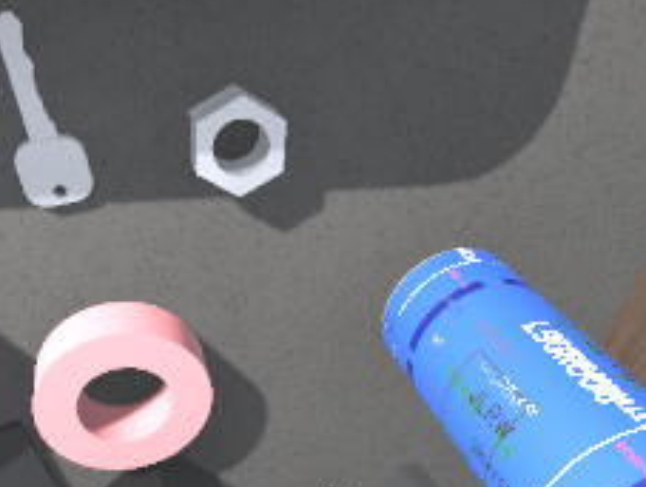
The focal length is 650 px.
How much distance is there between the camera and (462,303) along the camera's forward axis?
215mm

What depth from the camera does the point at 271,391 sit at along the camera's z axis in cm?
25.0

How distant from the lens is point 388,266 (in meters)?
0.241

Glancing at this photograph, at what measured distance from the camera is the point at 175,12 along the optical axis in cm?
18.2

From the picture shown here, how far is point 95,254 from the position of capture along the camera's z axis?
0.666ft

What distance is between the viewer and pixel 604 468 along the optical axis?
0.153 meters

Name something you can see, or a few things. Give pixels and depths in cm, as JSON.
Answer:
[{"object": "nut", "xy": [254, 160], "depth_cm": 19.9}, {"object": "can", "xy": [593, 468], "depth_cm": 15.4}, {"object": "key", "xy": [44, 143], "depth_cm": 18.1}]

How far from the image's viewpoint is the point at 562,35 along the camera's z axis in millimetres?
222
